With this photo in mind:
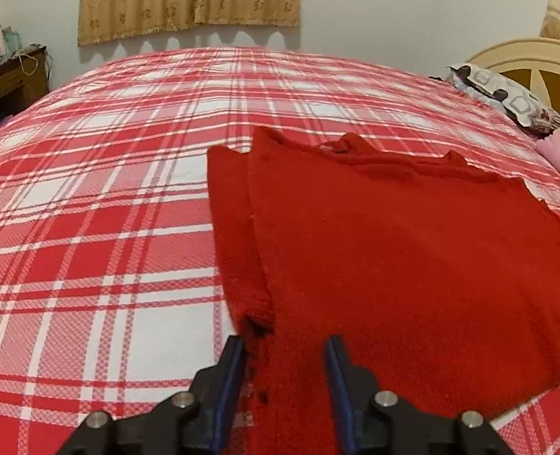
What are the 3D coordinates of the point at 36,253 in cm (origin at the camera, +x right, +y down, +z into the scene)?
(-17.9, 1.1, 16.0)

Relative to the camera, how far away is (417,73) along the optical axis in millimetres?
1869

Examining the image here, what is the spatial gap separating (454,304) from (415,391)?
0.173 ft

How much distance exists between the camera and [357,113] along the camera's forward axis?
0.417m

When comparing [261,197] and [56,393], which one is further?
[261,197]

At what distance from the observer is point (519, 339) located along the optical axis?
0.115 m

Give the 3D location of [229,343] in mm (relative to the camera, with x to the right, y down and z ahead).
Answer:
(-19, 42, 102)

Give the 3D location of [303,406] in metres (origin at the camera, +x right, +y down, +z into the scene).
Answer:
(0.009, 0.067, 0.095)

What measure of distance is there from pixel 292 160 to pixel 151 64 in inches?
30.11

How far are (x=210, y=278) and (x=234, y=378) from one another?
3.24 inches

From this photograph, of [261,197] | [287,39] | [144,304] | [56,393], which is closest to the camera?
[56,393]

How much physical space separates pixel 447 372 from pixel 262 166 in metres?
0.174

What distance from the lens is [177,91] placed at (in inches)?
17.52

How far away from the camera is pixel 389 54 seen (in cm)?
181.6

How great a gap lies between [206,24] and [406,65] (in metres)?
1.465

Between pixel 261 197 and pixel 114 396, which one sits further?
pixel 261 197

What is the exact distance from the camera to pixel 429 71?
171.5cm

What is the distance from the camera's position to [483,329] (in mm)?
119

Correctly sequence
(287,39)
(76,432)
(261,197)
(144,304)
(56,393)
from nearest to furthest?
(76,432) → (56,393) → (144,304) → (261,197) → (287,39)

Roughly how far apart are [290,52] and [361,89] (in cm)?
60.0

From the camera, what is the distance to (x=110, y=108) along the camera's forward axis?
38.5cm

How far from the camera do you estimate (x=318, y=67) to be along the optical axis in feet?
2.452

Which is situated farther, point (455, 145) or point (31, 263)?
point (455, 145)
